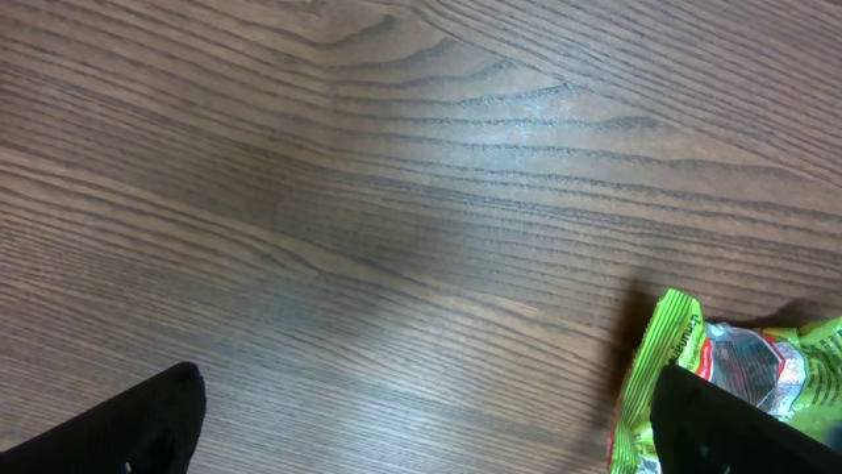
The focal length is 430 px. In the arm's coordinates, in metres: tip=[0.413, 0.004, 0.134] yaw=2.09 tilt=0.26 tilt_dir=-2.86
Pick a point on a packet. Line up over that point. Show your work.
Packet: pixel (776, 366)
Where the gripper would land: (405, 247)
Gap right in the image ≈ 0.197 m
Gap up in the image ≈ -0.057 m
Image right, in the arm's axes = (cos(yaw), sin(yaw)) = (cos(2.09), sin(2.09)) = (-0.496, 0.868)
Image up, in the arm's axes = (-sin(yaw), cos(yaw)) = (-0.868, -0.496)
Move = gap right * image right + gap up * image up = 0.197 * (-0.496, 0.868) + (-0.057) * (-0.868, -0.496) = (-0.048, 0.199) m
Goal = tip + move = (0.413, 0.004) + (-0.048, 0.199) = (0.365, 0.203) m
Length of the move = sqrt((-0.048)^2 + 0.199^2) = 0.205 m
Lined up before moving (within 0.02 m)? 0.205 >= 0.02, so no
